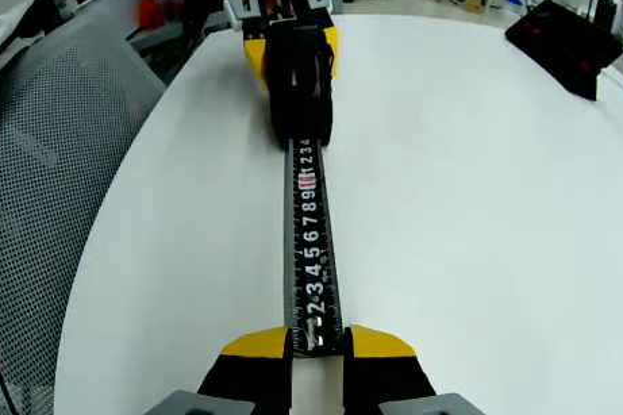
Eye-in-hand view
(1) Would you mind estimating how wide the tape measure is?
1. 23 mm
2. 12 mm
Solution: 1. 23 mm
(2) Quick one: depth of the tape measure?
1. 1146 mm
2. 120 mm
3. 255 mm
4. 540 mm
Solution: 2. 120 mm
